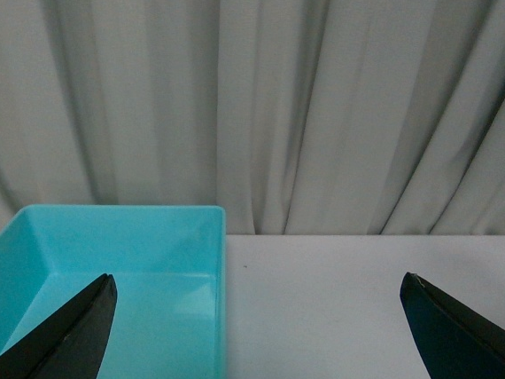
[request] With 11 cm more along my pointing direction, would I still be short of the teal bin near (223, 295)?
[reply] Yep
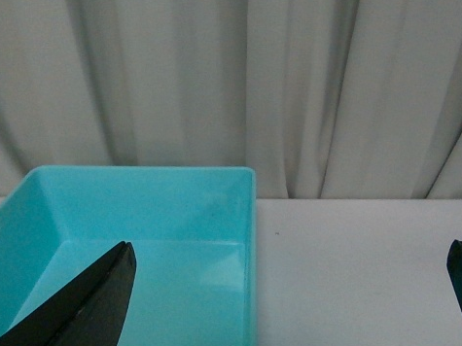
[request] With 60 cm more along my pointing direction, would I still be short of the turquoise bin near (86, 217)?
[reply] Nope
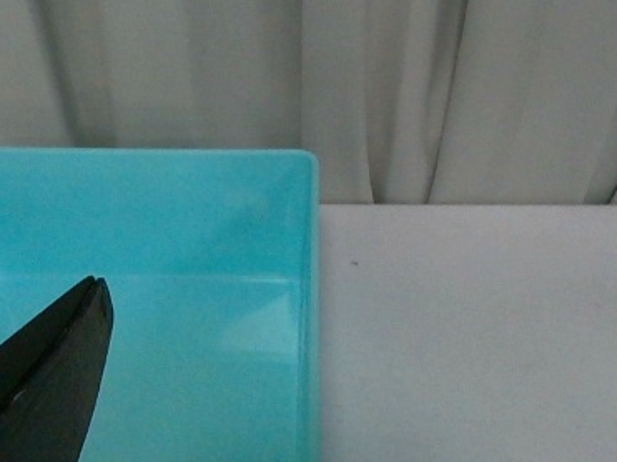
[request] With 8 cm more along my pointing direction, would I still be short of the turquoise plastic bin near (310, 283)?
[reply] Yep
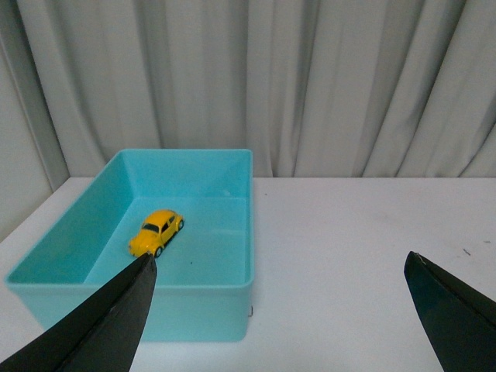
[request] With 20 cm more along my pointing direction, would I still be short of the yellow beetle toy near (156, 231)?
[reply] Yep
